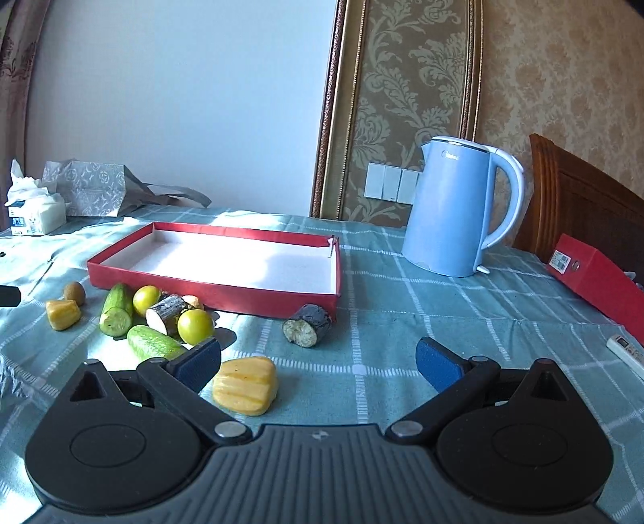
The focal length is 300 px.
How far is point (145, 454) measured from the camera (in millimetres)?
43

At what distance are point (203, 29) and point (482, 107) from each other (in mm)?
842

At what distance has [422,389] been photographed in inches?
9.38

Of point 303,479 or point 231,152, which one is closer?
point 303,479

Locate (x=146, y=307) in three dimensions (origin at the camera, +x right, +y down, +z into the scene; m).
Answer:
(-0.170, 0.039, 0.263)

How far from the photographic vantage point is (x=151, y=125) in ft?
2.454

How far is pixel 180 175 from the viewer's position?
2.648ft

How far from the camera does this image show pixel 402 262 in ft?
1.687

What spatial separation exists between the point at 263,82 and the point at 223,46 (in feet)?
0.592

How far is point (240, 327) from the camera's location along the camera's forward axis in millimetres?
292

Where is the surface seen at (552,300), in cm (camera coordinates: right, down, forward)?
(44.0, 6.0, 43.8)

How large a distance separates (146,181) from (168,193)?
25.2 cm

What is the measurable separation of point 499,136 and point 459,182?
492mm

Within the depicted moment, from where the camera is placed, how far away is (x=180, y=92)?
28.07 inches

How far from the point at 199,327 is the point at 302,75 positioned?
72.8 centimetres

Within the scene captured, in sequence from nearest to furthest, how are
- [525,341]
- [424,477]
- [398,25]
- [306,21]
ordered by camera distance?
1. [424,477]
2. [525,341]
3. [398,25]
4. [306,21]

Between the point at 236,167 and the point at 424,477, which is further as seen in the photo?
the point at 236,167

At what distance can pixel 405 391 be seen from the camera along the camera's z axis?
23.6 cm

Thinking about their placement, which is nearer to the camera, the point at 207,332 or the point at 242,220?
the point at 207,332

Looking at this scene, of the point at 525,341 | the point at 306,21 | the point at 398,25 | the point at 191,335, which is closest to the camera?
the point at 191,335

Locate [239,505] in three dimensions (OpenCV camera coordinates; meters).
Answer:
(-0.013, 0.038, 0.036)

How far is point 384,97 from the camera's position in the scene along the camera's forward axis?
65.6cm

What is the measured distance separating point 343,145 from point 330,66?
21.0cm
